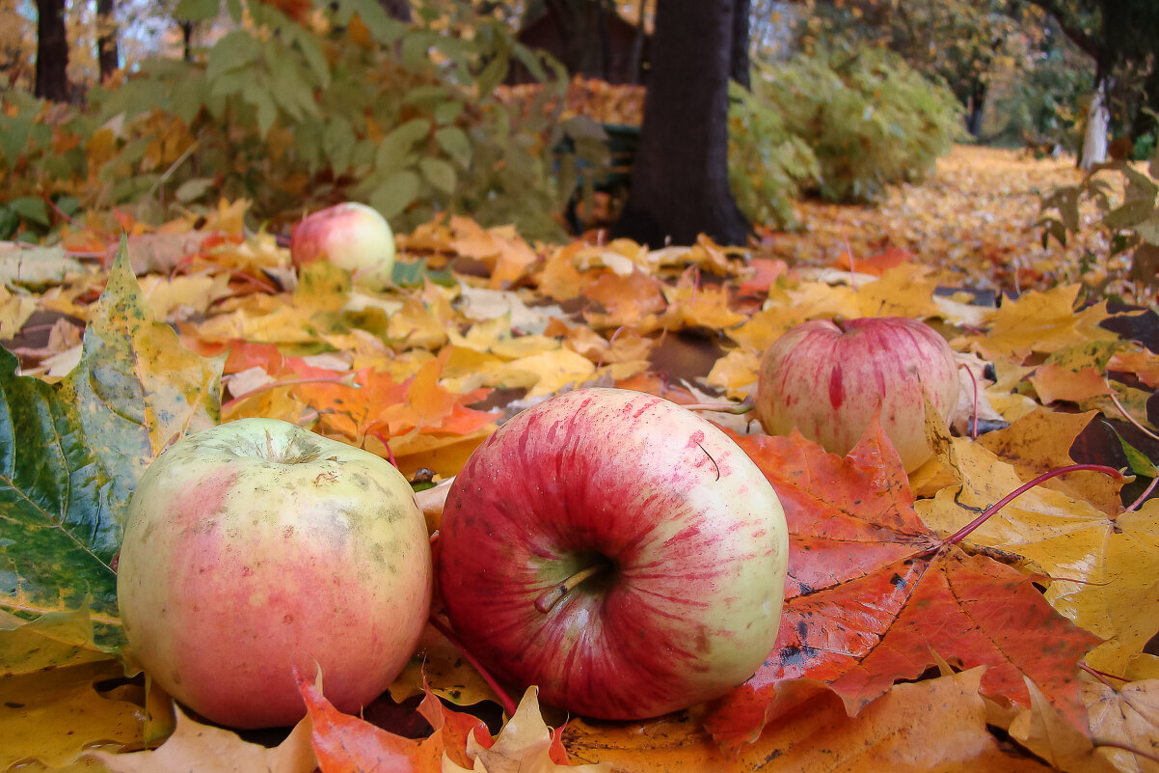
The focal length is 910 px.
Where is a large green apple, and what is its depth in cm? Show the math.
Position in the image: (273, 572)
Edge pixels: (120, 572), (430, 570)
Span in pixels = √((430 - 120)² + (572 - 570)²) = 310 px
Physical span ≈ 6.7 cm
Distance from the camera = focal length · physical span / span in pixels = 910 · 6.7 / 310 = 19.7 cm
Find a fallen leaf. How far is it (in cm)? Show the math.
Position in the image: (821, 738)
Edge pixels: (570, 749), (1039, 762)
Span in pixels = √((1039 - 570)² + (762 - 749)²) = 469 px
Physical span ≈ 10.0 cm
Distance from the camera = focal length · physical span / span in pixels = 910 · 10.0 / 469 = 19.4 cm
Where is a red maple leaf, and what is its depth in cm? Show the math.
Position in the image: (887, 596)
Edge pixels: (738, 440), (1078, 683)
Span in pixels = √((1078 - 738)² + (683 - 440)²) = 418 px
Physical span ≈ 10.4 cm
Distance from the camera = focal length · physical span / span in pixels = 910 · 10.4 / 418 = 22.6 cm
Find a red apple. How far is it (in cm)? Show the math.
Position in the image: (615, 556)
Edge pixels: (448, 500), (779, 612)
Span in pixels = √((779 - 448)² + (612 - 500)²) = 349 px
Physical span ≈ 7.8 cm
Distance from the camera = focal length · physical span / span in pixels = 910 · 7.8 / 349 = 20.3 cm
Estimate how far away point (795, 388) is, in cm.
30.7
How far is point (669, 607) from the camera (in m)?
0.196
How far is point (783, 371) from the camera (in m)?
0.313
